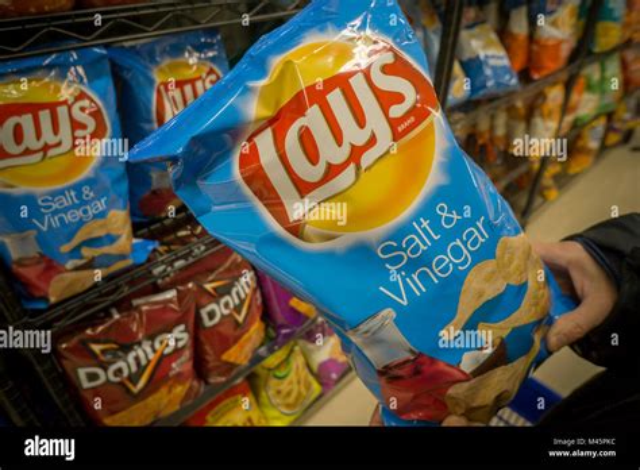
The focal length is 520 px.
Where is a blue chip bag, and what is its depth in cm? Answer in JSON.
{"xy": [161, 101], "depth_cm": 76.5}
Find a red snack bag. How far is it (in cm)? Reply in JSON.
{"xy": [135, 361], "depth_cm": 80.4}
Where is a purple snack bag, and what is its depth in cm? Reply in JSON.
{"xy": [280, 308], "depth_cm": 102.6}
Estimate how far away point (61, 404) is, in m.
0.789
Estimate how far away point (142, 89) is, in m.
0.757
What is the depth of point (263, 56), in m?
0.534
